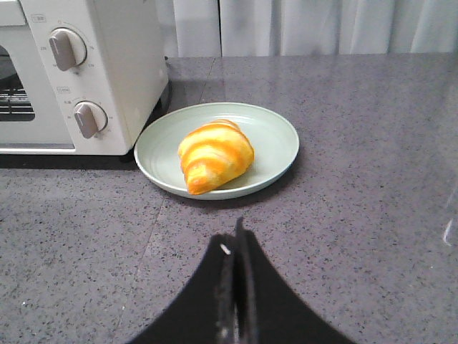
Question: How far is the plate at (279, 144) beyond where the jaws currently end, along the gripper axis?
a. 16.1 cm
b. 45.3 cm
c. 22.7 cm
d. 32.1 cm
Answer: d. 32.1 cm

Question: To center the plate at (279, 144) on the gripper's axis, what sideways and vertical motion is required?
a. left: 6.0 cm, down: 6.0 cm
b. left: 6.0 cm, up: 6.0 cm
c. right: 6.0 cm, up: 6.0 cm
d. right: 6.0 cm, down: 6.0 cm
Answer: d. right: 6.0 cm, down: 6.0 cm

